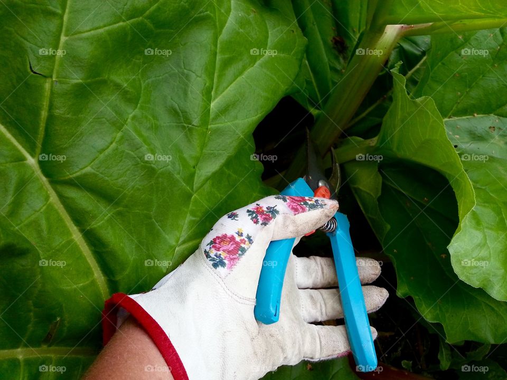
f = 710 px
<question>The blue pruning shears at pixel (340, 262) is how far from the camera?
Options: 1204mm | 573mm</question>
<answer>573mm</answer>
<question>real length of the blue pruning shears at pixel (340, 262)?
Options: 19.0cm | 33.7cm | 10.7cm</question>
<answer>19.0cm</answer>
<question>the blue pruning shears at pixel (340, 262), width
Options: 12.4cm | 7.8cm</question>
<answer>7.8cm</answer>
